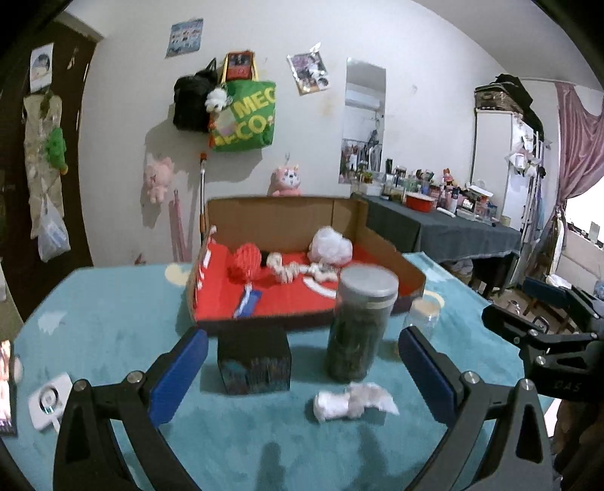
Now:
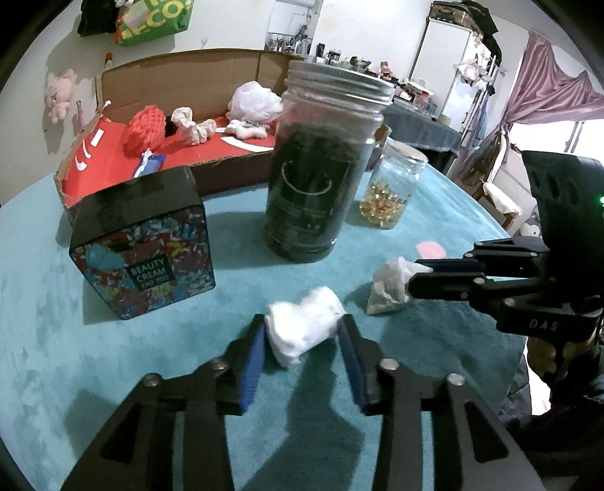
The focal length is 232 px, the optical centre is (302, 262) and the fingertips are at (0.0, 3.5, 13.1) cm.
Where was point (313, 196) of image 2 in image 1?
[349, 353]
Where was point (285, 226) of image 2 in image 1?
[335, 364]
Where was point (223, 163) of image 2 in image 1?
[304, 316]
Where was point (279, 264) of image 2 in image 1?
[330, 382]
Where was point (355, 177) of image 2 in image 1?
[376, 342]
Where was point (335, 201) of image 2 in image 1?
[362, 355]
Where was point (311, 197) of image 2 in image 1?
[348, 353]
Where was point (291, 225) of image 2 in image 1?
[338, 364]
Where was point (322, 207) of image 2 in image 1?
[355, 358]
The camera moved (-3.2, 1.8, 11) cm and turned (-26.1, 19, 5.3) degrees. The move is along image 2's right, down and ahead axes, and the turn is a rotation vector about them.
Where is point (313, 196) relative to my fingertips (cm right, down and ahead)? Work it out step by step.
In image 1: (349, 353)
Lens distortion: too large to triangulate
Depth by eye ≈ 12.4 cm
Right of the camera = (x - centre x) * depth / focal length = (313 - 302) * 12.4 / 232 = 0.6 cm
Down from the camera = (y - centre y) * depth / focal length = (196 - 262) * 12.4 / 232 = -3.5 cm
Offset = (right, down, depth) - fingertips = (0.6, -3.5, 12.4) - (0.0, 3.5, 13.1) = (0.6, -7.0, -0.7) cm
Would the fingertips close on that exact spot? no
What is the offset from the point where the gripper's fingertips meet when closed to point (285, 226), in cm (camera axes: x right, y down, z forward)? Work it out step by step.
In image 1: (335, 364)
Lens distortion: too large to triangulate
Depth by eye ≈ 14.5 cm
Right of the camera = (x - centre x) * depth / focal length = (285 - 302) * 14.5 / 232 = -1.1 cm
Down from the camera = (y - centre y) * depth / focal length = (226 - 262) * 14.5 / 232 = -2.2 cm
Offset = (right, down, depth) - fingertips = (-1.1, -2.2, 14.5) - (0.0, 3.5, 13.1) = (-1.1, -5.7, 1.4) cm
Would the fingertips close on that exact spot? no
